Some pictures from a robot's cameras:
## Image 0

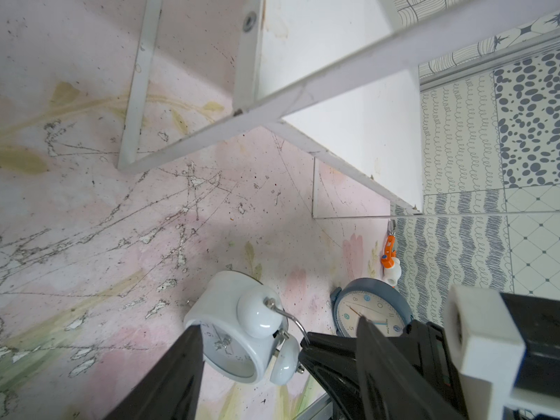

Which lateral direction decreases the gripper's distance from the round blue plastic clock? Right
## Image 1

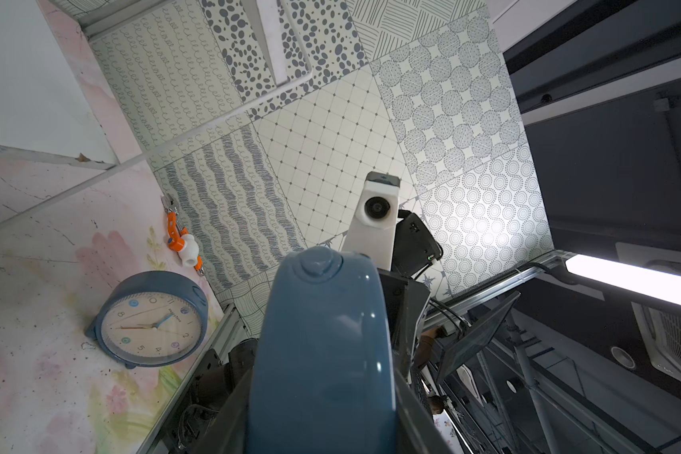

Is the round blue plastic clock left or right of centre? Left
